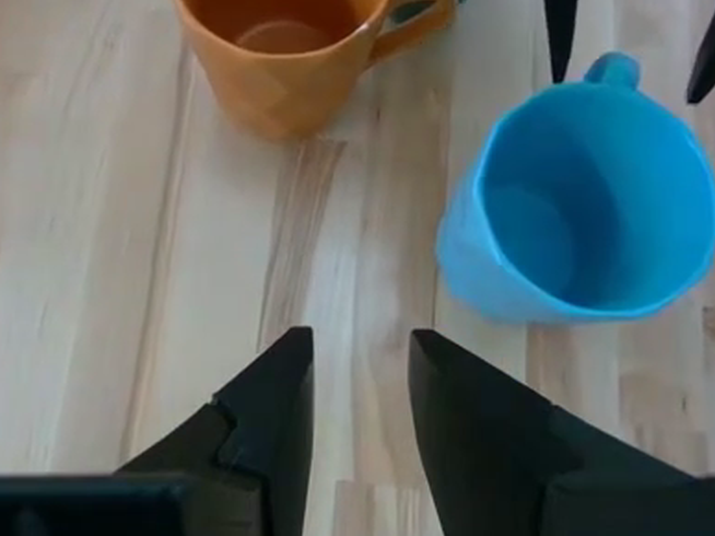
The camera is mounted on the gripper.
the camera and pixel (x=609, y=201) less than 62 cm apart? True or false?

true

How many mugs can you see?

You can see two mugs.

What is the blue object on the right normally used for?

Holding drinks

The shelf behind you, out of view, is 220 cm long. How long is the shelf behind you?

The shelf behind you is 220 cm long.

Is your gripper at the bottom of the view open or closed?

It is open

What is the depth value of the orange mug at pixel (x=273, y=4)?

30 cm

